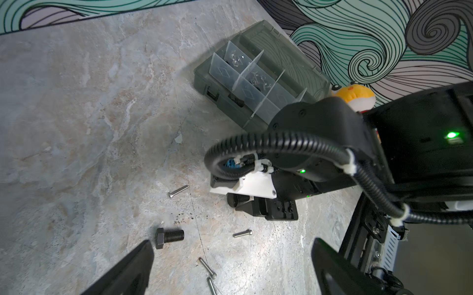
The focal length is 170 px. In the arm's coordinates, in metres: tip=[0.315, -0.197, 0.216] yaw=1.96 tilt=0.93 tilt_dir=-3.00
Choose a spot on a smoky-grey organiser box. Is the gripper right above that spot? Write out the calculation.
Smoky-grey organiser box: pixel (205, 79)
Spot straight below the gripper: (193, 234)
Error right in the image ~ -0.008 m (measured in the arm's xy plane; from this camera angle, the point appears right of the landing spot)
Error up in the image ~ 0.277 m
Image right, in the arm's axes = (cos(yaw), sin(yaw)) = (cos(1.96), sin(1.96)) = (-0.379, 0.925)
Image up, in the arm's axes = (-sin(yaw), cos(yaw)) = (-0.925, -0.379)
Move = error right * image right + error up * image up = -0.008 * (-0.379, 0.925) + 0.277 * (-0.925, -0.379) = (-0.253, -0.112) m
New position = tip + move = (0.315, -0.197) + (-0.253, -0.112) = (0.062, -0.309) m
Distance to move = sqrt((-0.253)**2 + (-0.112)**2) = 0.277 m
Lined up (within 0.02 m)? 0.277 >= 0.02, so no
